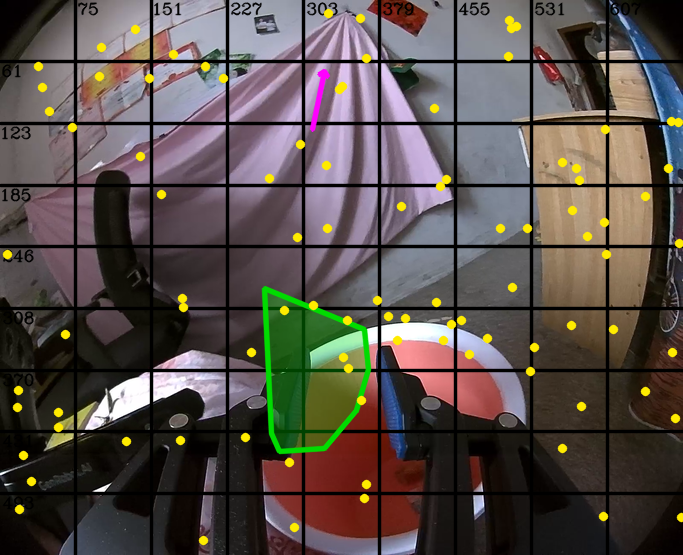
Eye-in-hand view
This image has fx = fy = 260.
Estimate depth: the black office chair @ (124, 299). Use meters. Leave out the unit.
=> 0.509
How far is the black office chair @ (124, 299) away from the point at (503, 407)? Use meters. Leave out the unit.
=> 0.772
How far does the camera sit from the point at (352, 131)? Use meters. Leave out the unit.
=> 0.954
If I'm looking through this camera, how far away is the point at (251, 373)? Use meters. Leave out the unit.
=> 0.365
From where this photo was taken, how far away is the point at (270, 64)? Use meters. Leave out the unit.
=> 0.794
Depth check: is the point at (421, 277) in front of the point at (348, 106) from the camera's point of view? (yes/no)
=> no
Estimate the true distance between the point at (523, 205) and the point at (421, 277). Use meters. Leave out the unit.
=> 0.991
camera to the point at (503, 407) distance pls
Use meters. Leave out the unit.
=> 0.178
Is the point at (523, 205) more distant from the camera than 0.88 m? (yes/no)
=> yes
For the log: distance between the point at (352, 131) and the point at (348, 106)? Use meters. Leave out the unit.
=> 0.125
